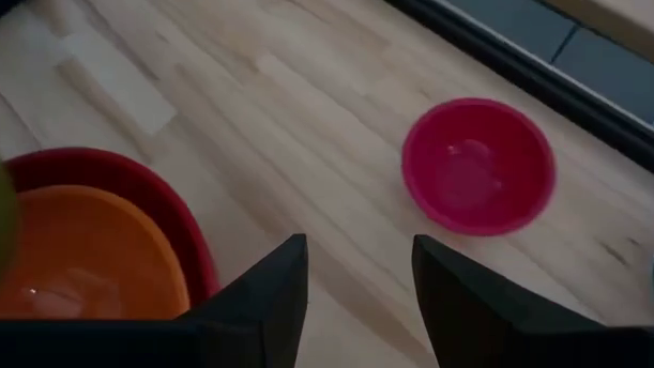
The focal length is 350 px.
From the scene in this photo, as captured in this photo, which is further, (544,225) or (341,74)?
(341,74)

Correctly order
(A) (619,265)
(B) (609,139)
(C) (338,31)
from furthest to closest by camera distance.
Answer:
(C) (338,31) → (B) (609,139) → (A) (619,265)

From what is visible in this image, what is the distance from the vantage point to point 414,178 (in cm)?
28.0

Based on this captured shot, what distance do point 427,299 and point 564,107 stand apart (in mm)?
321

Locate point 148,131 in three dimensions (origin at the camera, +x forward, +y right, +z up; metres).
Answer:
(0.381, -0.197, 0.058)

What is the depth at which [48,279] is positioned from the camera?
27.5 centimetres

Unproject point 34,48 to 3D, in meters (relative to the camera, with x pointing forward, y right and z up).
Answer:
(0.442, -0.374, 0.173)

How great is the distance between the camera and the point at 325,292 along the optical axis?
0.304m

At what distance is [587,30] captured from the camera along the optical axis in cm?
34.9

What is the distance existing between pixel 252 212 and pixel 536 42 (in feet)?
1.069

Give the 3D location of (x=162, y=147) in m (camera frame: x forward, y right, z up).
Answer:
(0.372, -0.177, 0.040)

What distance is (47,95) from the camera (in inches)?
16.32

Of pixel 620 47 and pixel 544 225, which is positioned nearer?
pixel 544 225

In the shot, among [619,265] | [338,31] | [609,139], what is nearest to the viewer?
[619,265]

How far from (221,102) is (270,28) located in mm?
107

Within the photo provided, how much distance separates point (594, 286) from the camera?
0.920 feet

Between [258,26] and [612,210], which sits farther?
[258,26]

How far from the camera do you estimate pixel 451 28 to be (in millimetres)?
358

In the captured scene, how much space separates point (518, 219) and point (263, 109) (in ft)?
0.856

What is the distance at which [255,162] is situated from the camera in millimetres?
353

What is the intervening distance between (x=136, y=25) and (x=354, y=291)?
1.361 feet

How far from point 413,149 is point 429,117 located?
0.101 feet

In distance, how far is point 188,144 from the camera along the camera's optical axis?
369 millimetres
